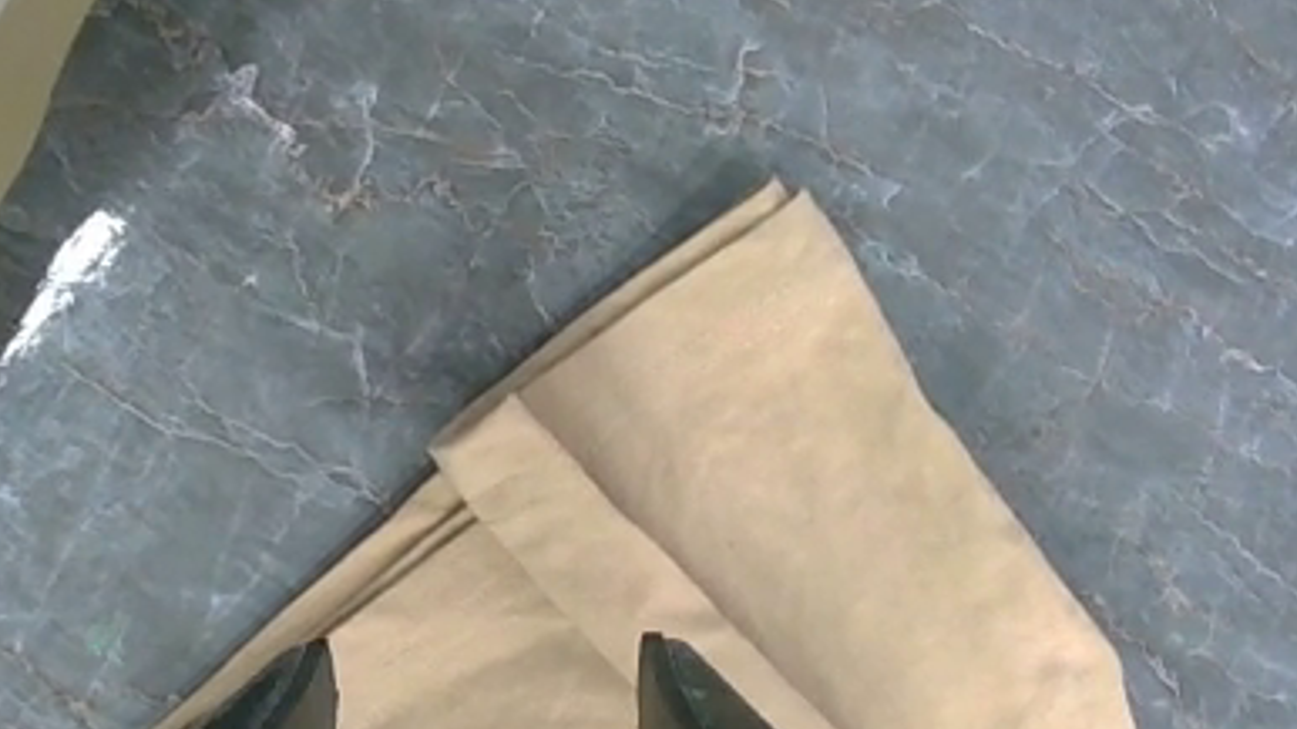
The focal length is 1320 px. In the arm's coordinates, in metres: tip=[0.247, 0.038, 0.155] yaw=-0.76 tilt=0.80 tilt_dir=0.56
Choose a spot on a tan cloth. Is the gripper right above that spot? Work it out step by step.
Tan cloth: at (720, 465)
Going straight down, the gripper lands at: (327, 523)
Gap right in the picture ~ 0.090 m
Gap up in the picture ~ 0.011 m
Picture right, in the arm's axes = (cos(yaw), sin(yaw)) = (cos(-0.76), sin(-0.76)) = (0.725, -0.689)
Picture up, in the arm's axes = (-sin(yaw), cos(yaw)) = (0.689, 0.725)
Move = gap right * picture right + gap up * picture up = 0.090 * (0.725, -0.689) + 0.011 * (0.689, 0.725) = (0.073, -0.054) m
New position = tip + move = (0.247, 0.038) + (0.073, -0.054) = (0.320, -0.016) m
Length of the move = sqrt(0.073**2 + (-0.054)**2) = 0.091 m
Lined up (within 0.02 m)? 0.091 >= 0.02, so no
